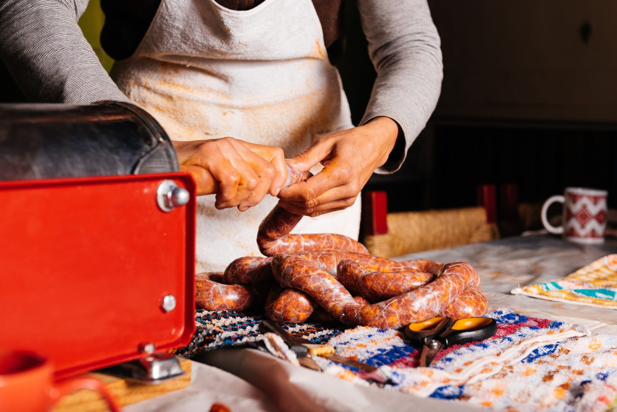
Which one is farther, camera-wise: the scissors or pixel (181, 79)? pixel (181, 79)
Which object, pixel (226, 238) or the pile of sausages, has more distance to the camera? pixel (226, 238)
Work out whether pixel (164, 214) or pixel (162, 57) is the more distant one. pixel (162, 57)
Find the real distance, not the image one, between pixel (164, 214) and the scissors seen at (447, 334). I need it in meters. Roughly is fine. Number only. 0.33
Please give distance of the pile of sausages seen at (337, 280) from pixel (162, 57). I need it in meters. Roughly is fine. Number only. 0.48
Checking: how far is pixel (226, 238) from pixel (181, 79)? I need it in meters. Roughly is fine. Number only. 0.26
